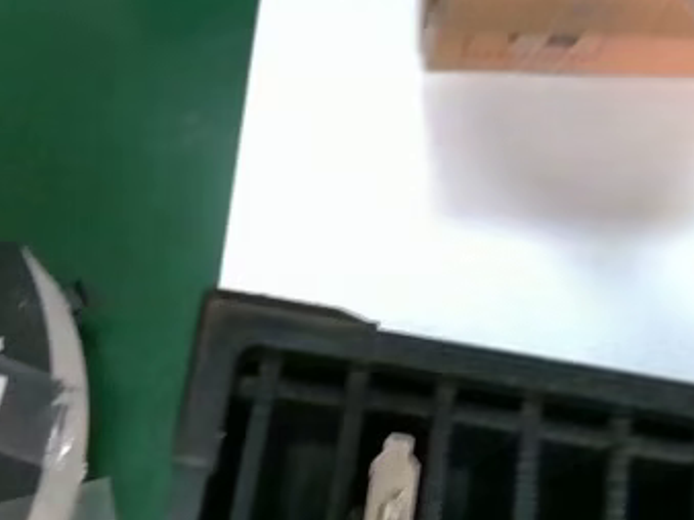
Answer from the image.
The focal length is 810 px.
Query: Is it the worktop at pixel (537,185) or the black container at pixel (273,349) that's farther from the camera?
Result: The worktop.
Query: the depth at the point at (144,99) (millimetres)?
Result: Around 1378 millimetres.
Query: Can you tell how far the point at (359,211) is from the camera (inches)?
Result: Around 21.1 inches.
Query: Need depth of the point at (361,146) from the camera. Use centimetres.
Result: Around 55.4 centimetres.
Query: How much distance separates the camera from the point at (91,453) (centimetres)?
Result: Around 114.3 centimetres.
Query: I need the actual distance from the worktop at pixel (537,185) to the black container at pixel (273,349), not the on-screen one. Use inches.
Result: Around 10.6 inches.
